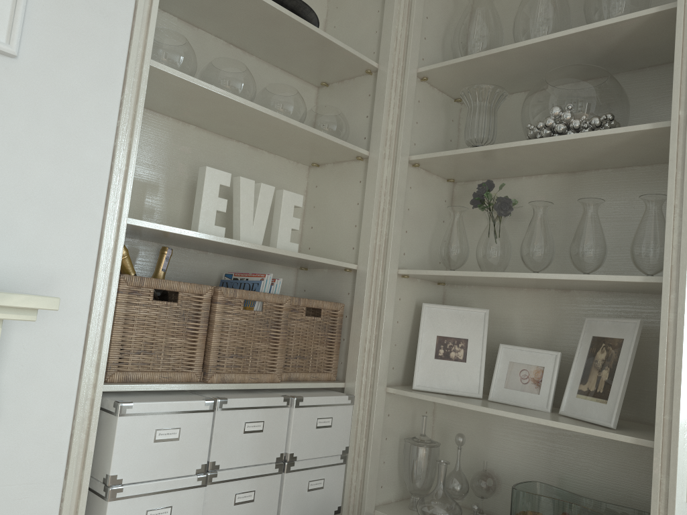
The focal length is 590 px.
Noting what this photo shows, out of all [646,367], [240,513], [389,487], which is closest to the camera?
[240,513]

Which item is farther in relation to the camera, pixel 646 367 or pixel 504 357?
pixel 504 357

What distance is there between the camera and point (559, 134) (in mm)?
1797

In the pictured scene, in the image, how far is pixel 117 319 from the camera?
147cm

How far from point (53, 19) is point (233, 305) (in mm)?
842

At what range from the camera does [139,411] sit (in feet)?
4.62

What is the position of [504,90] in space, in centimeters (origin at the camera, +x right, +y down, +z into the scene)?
(56, -58, 207)

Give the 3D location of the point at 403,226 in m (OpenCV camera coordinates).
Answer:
(0.22, -0.11, 2.14)

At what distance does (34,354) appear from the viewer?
1.27 m

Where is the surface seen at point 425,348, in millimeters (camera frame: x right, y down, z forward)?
(285, 316, 2066)

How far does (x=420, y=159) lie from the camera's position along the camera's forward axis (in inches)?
82.3

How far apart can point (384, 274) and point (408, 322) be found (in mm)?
222

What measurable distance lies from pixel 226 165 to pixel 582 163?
1.19 m

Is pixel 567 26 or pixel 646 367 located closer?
pixel 646 367

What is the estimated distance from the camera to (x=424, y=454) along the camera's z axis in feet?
6.61

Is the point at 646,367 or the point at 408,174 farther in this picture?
the point at 408,174

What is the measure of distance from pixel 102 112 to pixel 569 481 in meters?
1.74

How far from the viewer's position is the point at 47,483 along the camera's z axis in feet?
4.23

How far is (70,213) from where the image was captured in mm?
1318

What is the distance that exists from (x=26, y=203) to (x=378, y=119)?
1.23 m

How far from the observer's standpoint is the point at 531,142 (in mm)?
1802

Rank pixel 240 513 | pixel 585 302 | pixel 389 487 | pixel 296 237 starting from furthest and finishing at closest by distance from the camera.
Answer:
pixel 296 237, pixel 389 487, pixel 585 302, pixel 240 513

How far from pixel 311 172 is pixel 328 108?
33 centimetres
